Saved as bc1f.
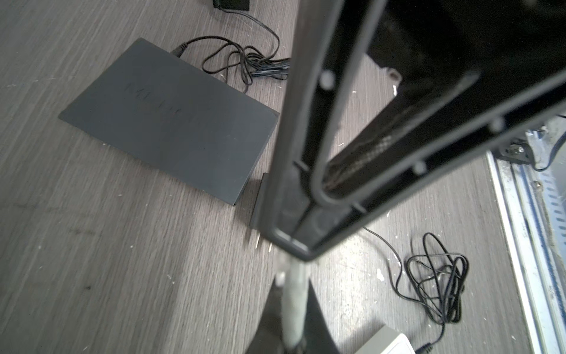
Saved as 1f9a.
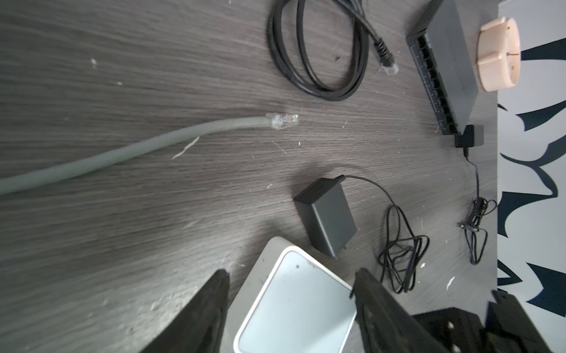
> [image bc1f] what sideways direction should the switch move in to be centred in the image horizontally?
Right.
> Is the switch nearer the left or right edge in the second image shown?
Right.
